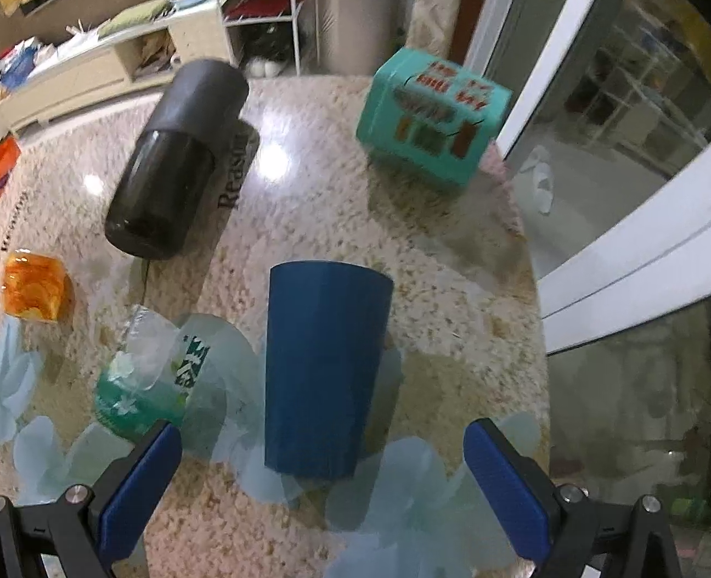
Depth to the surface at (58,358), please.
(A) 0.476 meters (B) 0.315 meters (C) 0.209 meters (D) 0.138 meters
C
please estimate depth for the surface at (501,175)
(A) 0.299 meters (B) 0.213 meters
A
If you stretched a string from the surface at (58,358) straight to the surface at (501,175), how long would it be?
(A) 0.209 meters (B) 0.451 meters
B
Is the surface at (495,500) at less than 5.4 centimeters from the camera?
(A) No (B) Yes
A
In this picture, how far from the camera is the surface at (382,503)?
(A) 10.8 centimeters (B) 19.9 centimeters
B
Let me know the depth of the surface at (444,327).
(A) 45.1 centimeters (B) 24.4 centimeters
B
